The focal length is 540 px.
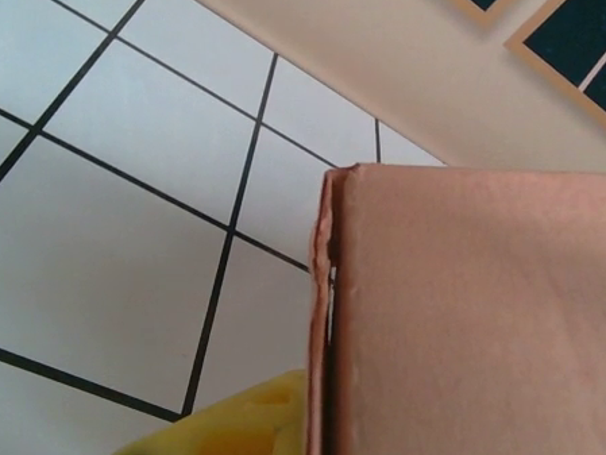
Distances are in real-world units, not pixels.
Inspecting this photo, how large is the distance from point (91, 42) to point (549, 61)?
0.36 meters

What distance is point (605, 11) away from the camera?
40.6 cm

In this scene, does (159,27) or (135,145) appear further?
(159,27)

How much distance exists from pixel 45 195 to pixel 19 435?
96 mm

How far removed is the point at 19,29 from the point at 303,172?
17.2cm

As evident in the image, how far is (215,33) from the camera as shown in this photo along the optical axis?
1.239ft

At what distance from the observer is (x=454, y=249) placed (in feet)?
0.17

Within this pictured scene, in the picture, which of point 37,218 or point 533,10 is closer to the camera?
point 37,218

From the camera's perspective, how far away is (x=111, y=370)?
0.19 metres

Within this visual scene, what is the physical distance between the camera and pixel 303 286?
275mm

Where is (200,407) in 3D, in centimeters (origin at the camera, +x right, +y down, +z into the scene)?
(-3.9, 6.8, 20.4)

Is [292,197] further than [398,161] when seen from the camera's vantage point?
No

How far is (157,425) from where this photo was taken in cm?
19.1

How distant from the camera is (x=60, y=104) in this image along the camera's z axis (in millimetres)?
253

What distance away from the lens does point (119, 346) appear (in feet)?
0.66

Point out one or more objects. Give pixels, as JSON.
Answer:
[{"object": "card panel", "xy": [533, 353]}]

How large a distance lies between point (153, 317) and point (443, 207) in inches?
7.08

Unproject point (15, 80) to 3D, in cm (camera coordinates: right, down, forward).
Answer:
(-13.3, -6.8, 24.6)
